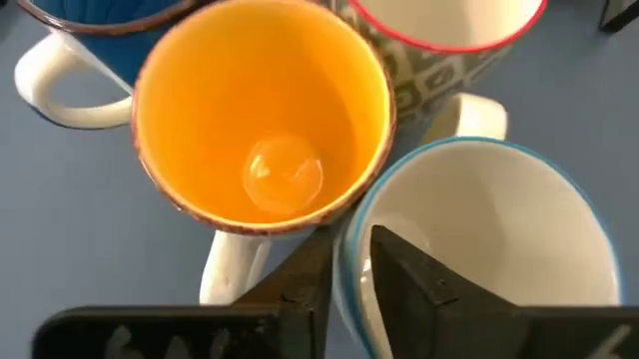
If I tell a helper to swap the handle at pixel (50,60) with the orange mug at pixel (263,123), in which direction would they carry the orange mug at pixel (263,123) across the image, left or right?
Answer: Left
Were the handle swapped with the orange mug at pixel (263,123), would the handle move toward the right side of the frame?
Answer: Yes
